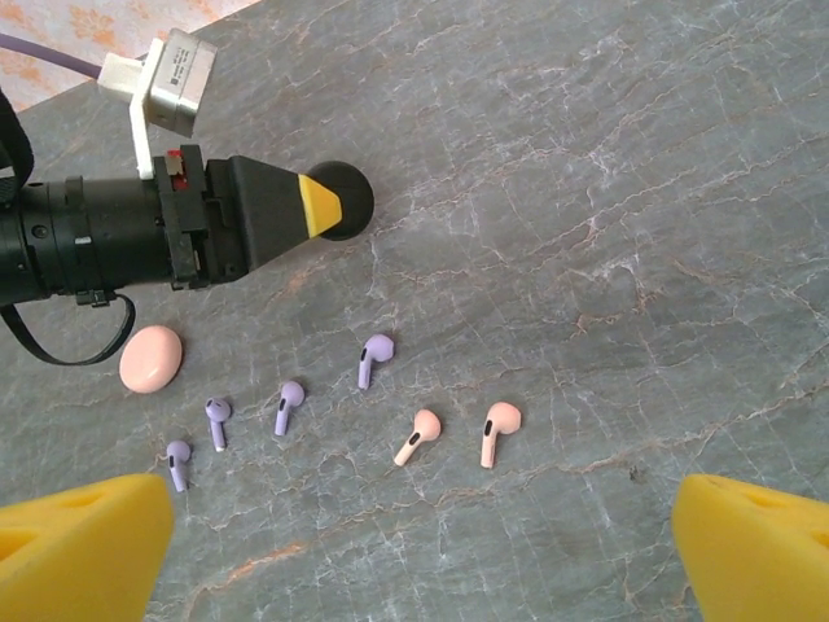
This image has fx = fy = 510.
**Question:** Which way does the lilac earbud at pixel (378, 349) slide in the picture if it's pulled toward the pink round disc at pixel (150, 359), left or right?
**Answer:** Left

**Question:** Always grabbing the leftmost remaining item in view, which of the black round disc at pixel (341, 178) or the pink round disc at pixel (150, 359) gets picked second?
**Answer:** The black round disc

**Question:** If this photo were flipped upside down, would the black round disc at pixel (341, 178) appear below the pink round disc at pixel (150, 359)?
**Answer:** Yes

